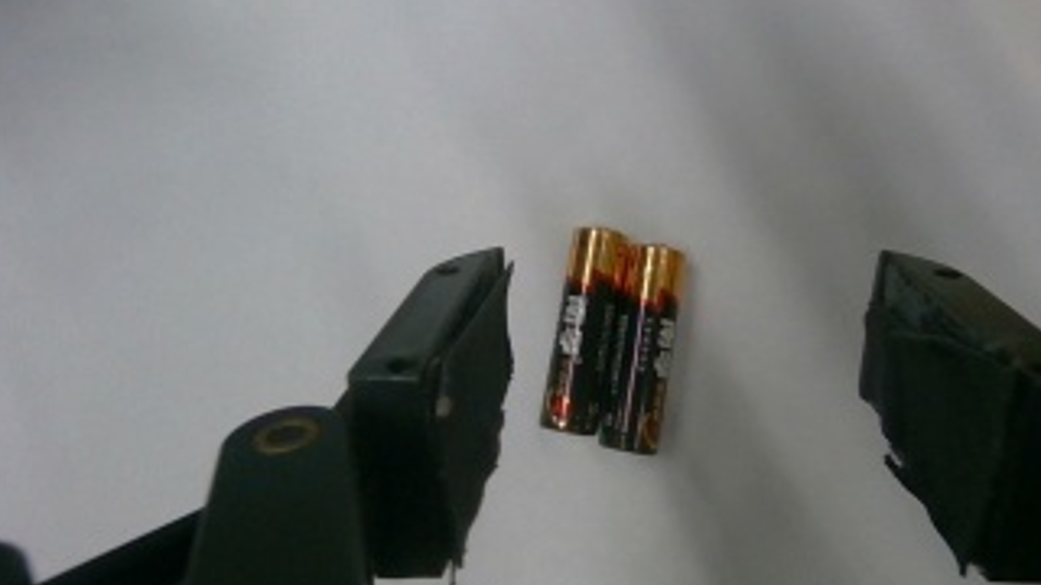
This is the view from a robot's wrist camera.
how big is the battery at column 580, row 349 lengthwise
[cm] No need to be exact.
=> 5
